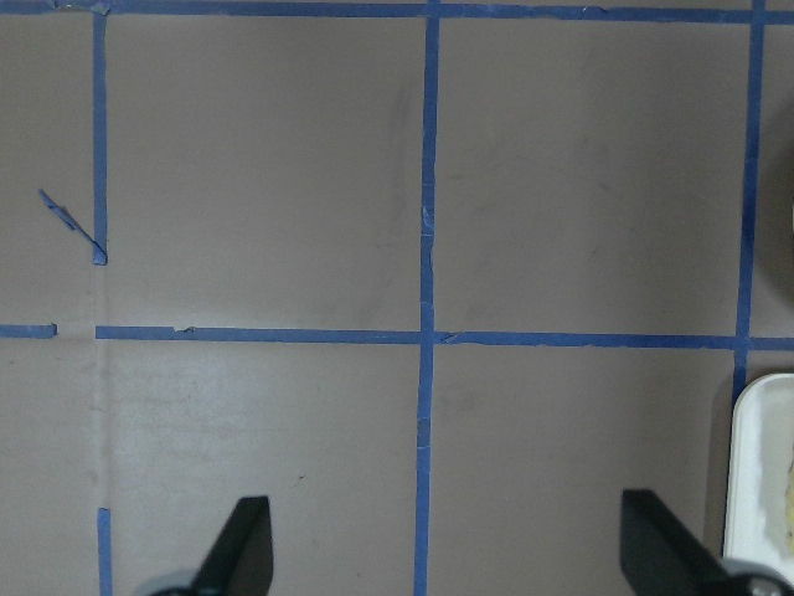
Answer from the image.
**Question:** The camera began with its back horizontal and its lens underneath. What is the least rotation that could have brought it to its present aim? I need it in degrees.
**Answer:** 4 deg.

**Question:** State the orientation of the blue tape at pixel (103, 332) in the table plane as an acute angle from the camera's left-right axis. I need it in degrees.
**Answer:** 1 deg.

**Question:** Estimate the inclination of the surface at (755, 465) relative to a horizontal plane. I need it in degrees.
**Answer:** 2 deg.

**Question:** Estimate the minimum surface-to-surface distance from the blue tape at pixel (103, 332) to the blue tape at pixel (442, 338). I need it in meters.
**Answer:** 0.013m.

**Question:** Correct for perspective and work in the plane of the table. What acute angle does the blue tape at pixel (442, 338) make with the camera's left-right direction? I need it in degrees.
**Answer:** 1 deg.

